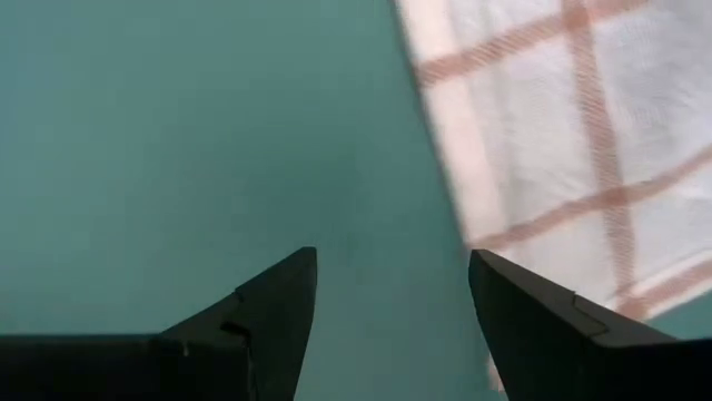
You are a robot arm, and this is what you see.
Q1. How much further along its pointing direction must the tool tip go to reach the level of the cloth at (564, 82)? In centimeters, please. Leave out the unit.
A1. 2.2

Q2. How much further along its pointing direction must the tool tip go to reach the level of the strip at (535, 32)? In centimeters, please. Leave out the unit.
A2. 2.3

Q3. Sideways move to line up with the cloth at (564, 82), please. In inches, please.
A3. right 2.1

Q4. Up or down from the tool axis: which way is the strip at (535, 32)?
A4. up

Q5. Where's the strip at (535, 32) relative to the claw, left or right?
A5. right

